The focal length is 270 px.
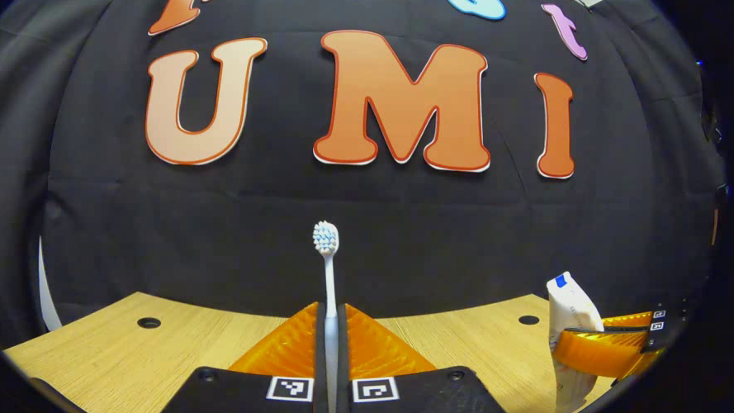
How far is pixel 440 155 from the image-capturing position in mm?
533

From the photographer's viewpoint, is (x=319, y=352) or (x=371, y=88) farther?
(x=371, y=88)

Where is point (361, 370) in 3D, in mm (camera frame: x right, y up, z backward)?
(0, -64, -74)

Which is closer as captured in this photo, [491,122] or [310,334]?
[310,334]

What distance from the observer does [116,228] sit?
43.2 cm

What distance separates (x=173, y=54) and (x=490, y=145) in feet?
2.633

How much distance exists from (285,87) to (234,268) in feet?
1.478

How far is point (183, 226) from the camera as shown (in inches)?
18.64

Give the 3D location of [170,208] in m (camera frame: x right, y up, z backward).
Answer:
(-0.425, -0.013, -0.461)

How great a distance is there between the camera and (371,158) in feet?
1.677

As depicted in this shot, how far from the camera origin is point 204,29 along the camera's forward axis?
40.3 centimetres

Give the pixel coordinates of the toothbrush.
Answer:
(327, 258)

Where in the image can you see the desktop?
[134,365]

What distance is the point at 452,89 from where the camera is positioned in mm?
515

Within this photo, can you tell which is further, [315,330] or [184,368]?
[184,368]

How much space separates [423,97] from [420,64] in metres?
0.100

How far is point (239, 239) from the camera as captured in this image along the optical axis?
50.2cm

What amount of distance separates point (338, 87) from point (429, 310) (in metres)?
0.626

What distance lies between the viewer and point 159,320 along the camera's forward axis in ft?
1.371
